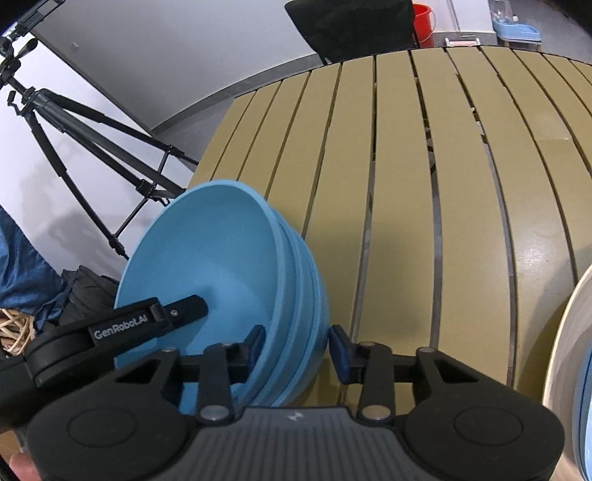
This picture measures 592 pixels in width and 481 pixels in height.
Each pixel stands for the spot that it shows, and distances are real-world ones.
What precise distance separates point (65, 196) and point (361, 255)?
0.845 metres

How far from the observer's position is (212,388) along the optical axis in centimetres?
6.7

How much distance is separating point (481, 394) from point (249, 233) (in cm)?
14.9

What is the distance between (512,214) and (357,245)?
14.2cm

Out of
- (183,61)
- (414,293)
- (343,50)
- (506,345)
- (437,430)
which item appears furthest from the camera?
(183,61)

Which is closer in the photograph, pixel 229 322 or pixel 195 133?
pixel 229 322

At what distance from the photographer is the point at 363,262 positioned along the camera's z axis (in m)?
0.228

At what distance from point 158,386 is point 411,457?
6.5cm

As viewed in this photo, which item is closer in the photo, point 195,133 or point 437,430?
point 437,430

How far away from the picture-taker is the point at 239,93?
5.734 feet

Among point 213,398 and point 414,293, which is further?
point 414,293

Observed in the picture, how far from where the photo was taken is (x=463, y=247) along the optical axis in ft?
0.611

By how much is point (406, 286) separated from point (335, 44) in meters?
0.740

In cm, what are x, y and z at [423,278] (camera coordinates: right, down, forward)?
(9.6, 0.8, 19.3)

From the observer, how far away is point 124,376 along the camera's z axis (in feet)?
0.218

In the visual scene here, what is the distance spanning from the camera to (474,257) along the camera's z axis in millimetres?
179

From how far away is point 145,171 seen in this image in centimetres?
45.3

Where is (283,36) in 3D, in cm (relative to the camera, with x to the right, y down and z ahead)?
(-8.4, -140.9, 123.9)

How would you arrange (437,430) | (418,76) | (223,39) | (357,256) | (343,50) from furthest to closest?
(223,39), (343,50), (418,76), (357,256), (437,430)

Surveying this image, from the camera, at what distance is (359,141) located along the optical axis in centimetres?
27.8

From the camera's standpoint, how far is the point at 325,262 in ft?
0.786

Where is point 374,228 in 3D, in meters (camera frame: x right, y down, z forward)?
(0.066, -0.034, 0.230)

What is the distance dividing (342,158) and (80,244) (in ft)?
2.616
